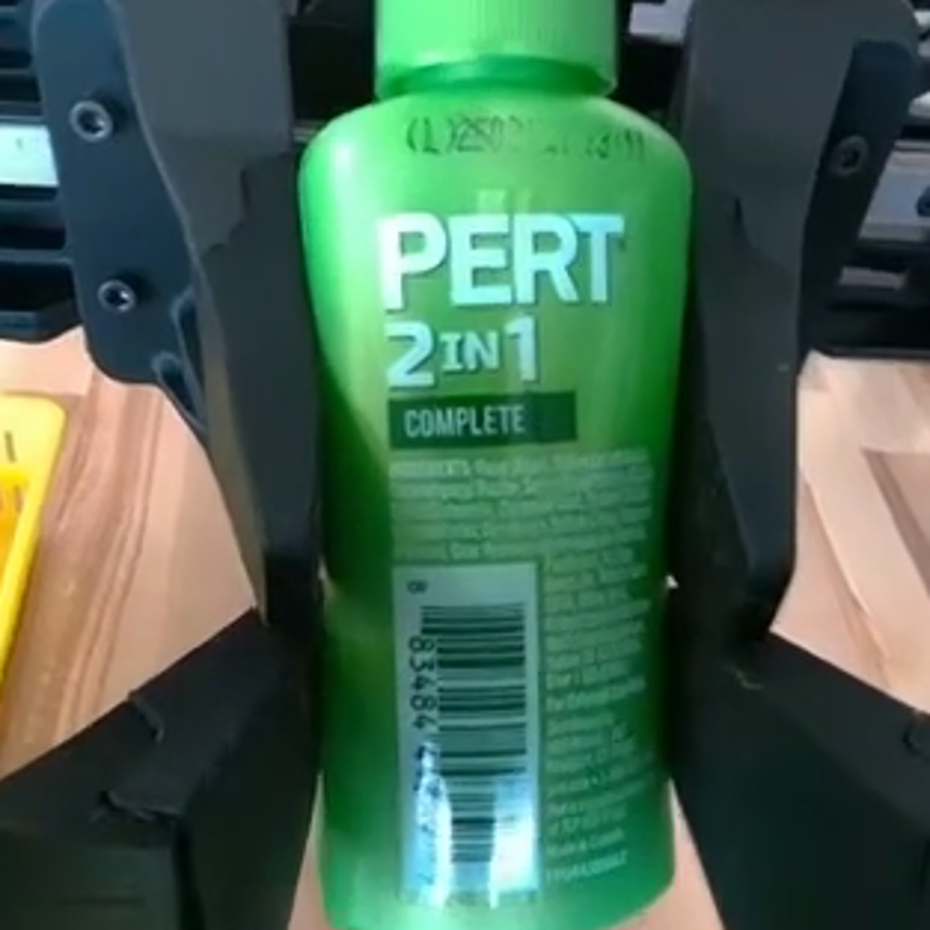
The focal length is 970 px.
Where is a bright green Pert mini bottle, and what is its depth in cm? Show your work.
Pixel: (491, 500)
Endpoints: (325, 445), (672, 445)
Size in pixels = 672 - 325 = 347 px
Physical size ≈ 3.1 cm
Depth = focal length · physical size / size in pixels = 970 · 3.1 / 347 = 8.7 cm
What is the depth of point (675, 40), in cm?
12.9
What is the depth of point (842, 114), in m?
0.12
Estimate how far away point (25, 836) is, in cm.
4.2
